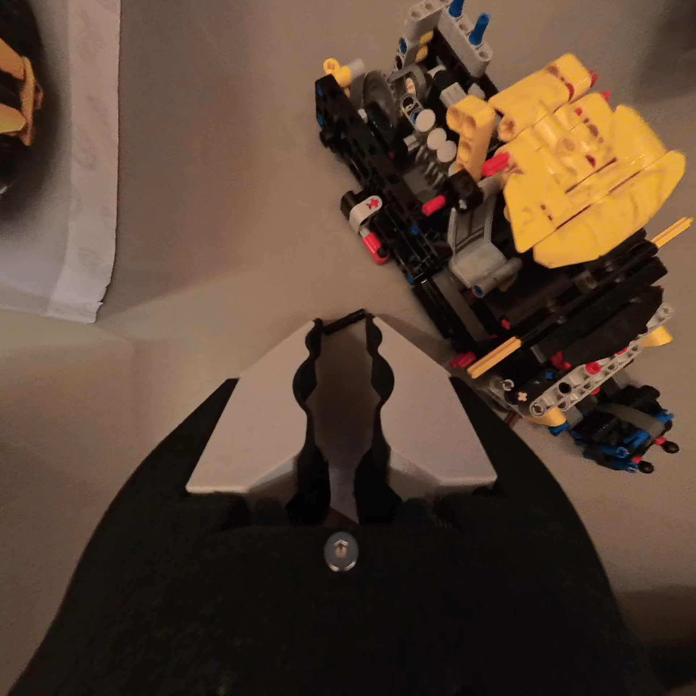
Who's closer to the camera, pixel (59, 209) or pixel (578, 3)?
Pixel (59, 209)
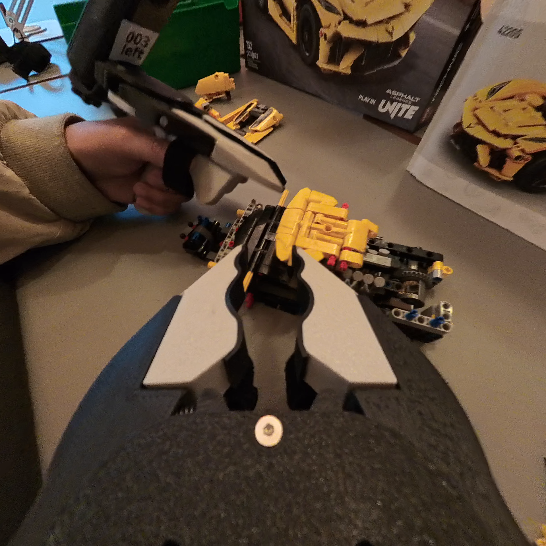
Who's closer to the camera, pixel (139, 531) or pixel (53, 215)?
Pixel (139, 531)
